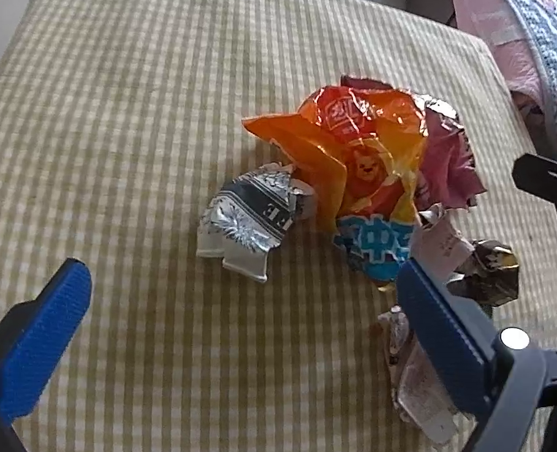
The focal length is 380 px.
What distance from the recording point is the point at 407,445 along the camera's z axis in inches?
8.23

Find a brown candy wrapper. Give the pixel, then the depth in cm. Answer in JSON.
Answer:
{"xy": [489, 272], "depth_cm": 23.7}

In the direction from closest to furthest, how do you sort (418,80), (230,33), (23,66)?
(23,66), (230,33), (418,80)

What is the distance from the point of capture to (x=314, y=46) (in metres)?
0.310

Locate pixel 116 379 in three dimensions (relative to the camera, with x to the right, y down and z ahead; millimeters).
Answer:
(-83, 86, 177)

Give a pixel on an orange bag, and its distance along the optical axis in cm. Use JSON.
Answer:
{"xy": [345, 157], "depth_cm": 20.5}

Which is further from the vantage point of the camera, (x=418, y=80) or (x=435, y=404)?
(x=418, y=80)

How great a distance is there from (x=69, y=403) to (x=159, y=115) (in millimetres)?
192

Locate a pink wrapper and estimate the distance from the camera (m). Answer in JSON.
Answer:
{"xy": [446, 157], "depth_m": 0.238}

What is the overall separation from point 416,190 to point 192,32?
0.216 meters

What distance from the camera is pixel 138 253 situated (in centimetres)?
20.5

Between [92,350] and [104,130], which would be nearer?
[92,350]

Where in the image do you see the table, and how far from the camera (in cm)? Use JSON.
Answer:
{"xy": [138, 65], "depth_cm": 24.7}

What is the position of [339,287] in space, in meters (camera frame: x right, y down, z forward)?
(0.039, 0.040, 0.235)

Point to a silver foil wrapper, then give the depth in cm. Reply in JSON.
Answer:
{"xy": [248, 220], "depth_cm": 19.0}

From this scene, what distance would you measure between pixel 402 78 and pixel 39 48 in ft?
1.068

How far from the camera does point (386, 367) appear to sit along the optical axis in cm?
22.4

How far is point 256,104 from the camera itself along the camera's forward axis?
26.7cm

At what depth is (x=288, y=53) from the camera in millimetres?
297

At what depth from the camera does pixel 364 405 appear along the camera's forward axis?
212 millimetres

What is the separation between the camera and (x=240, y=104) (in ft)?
0.863

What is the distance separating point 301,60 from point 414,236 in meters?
0.177

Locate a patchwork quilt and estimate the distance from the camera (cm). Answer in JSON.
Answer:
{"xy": [549, 16], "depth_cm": 49.0}
